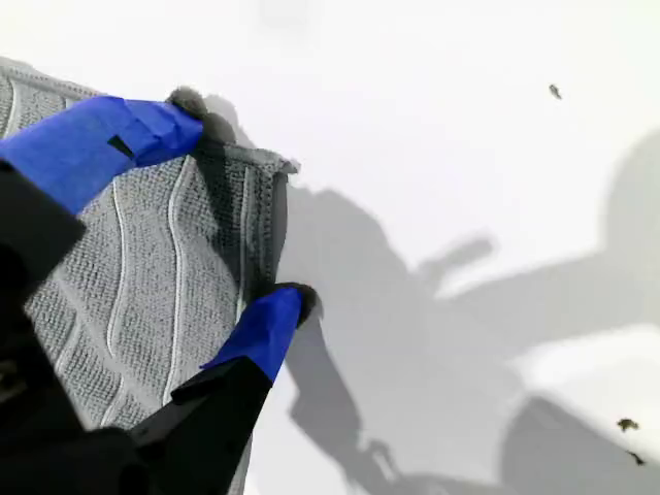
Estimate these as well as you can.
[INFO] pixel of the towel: x=123, y=268
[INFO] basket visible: Nope.
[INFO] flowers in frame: Nope.
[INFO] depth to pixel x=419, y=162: 118 mm.
